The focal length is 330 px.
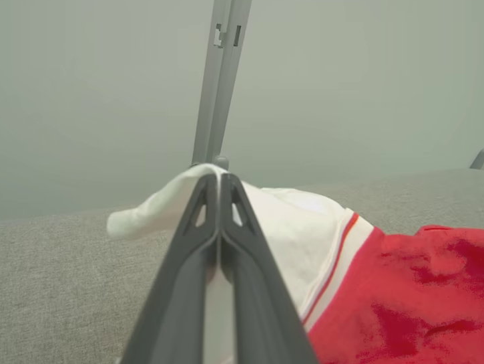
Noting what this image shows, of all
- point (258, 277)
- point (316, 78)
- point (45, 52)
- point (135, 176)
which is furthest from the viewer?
point (316, 78)

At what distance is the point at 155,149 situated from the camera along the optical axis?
0.59 meters

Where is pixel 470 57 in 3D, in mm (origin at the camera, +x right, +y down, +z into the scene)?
(569, -311, 833)

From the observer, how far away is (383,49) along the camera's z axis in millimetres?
704

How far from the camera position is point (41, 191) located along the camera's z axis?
535 millimetres

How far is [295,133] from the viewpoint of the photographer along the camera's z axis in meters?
0.73

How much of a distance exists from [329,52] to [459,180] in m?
0.32

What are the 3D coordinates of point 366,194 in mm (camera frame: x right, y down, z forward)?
(157, 15, 426)

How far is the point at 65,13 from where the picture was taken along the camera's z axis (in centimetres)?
41.1

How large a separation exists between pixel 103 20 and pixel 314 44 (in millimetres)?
389

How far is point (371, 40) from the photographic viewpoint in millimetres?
677

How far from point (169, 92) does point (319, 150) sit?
0.41 metres

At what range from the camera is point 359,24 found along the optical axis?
64.4 cm

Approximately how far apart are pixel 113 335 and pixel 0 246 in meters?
0.12

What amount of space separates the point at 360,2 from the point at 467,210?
41.9cm

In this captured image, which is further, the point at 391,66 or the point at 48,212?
the point at 391,66

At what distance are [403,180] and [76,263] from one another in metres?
0.44

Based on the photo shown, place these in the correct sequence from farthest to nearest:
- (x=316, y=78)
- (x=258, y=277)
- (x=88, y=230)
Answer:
(x=316, y=78)
(x=88, y=230)
(x=258, y=277)

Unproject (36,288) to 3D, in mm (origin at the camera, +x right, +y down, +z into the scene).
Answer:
(-139, 73, 211)

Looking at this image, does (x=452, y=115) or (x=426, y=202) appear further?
(x=452, y=115)

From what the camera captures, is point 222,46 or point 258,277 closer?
point 258,277

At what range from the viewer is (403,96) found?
2.655 ft

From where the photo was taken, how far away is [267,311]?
0.07m
